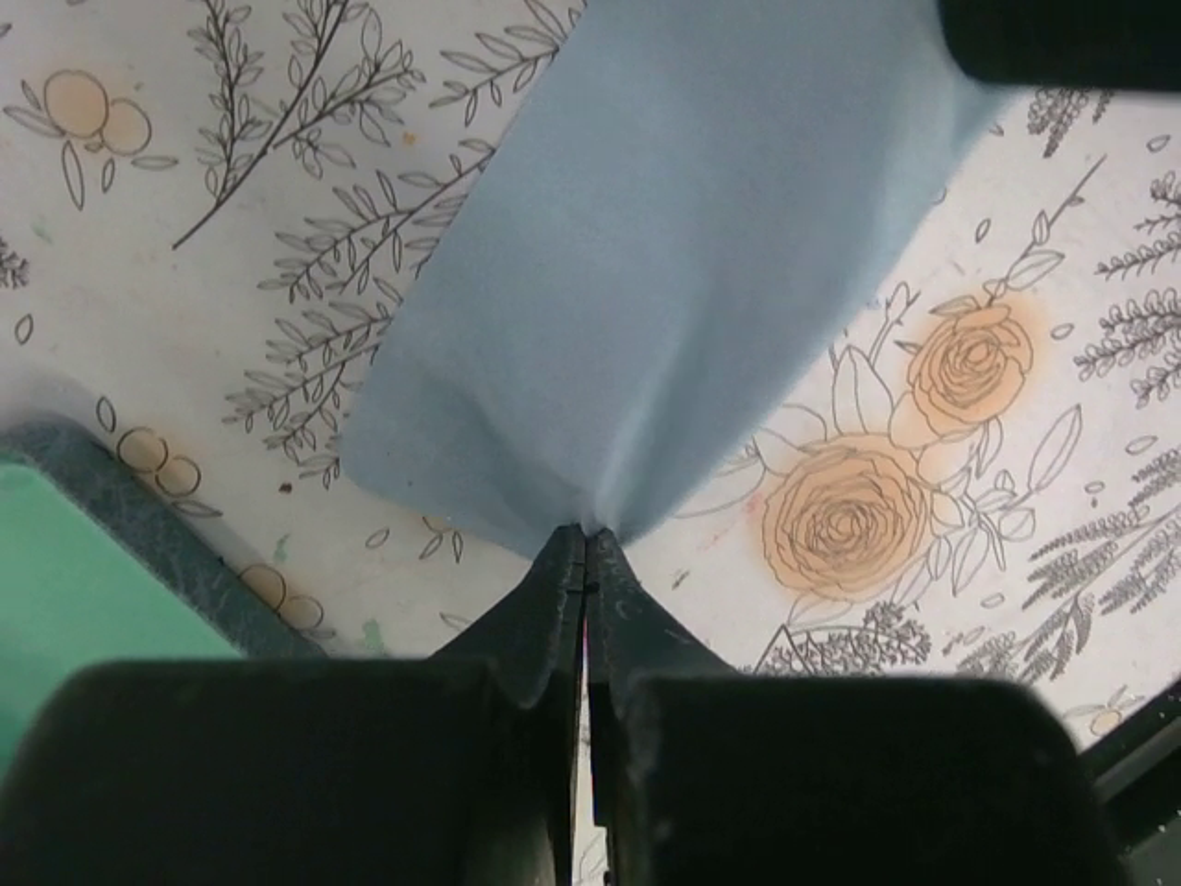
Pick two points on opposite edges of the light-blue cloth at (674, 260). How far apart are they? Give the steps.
Real size: about 7.2 cm
Edges: (503, 145), (814, 355)
Size in the image = sqrt((814 - 503)^2 + (355 - 145)^2) = 375 px
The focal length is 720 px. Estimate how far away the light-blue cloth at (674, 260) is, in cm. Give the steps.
Depth = focal length * real size / size in the image = 720 * 7.2 / 375 = 13.8 cm
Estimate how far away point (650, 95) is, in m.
0.124
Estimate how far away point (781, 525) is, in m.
0.159
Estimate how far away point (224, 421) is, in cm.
13.8
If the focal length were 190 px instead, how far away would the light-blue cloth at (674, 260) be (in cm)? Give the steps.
Depth = focal length * real size / size in the image = 190 * 7.2 / 375 = 3.6 cm
